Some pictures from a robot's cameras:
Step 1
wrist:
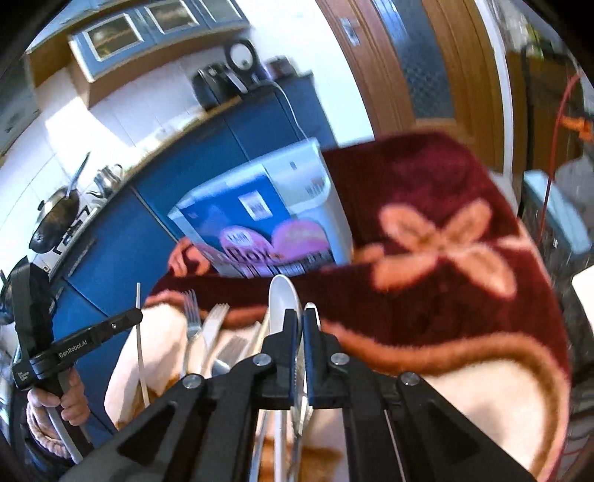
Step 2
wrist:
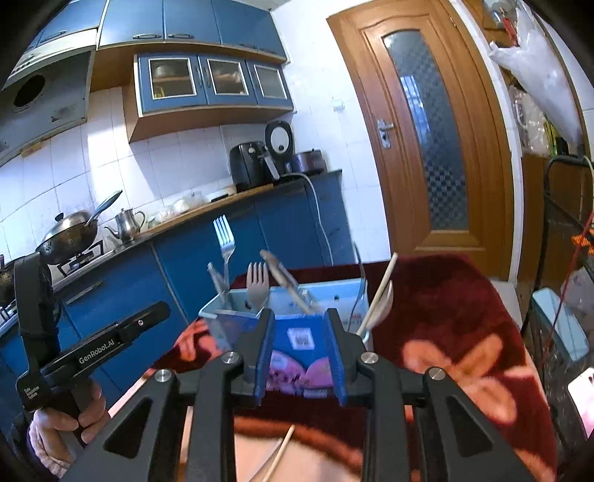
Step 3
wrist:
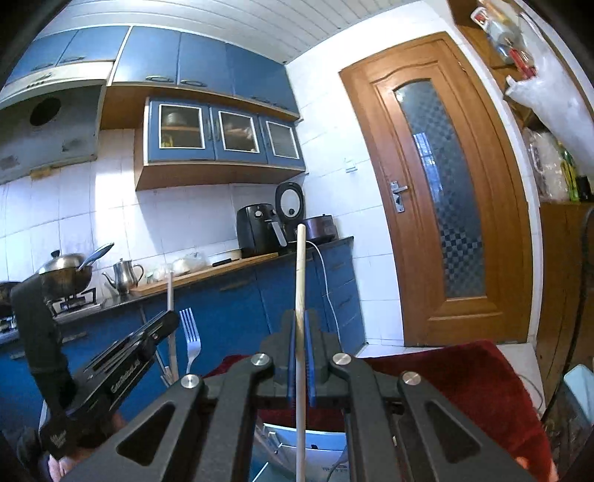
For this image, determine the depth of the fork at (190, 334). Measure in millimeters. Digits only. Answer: 241
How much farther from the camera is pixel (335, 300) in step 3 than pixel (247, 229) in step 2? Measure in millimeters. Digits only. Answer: 339
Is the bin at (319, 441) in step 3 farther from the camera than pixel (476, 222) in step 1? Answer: No.
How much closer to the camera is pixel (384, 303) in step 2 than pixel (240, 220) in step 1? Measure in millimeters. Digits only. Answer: 31
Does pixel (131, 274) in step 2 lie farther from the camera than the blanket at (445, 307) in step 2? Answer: Yes.
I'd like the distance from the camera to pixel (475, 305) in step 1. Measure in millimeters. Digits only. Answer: 138
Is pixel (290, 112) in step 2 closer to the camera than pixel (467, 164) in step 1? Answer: No.
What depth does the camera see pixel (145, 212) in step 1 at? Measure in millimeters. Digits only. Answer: 624
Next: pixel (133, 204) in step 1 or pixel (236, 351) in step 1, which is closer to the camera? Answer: pixel (236, 351) in step 1
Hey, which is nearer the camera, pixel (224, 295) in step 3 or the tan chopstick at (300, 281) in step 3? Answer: tan chopstick at (300, 281) in step 3
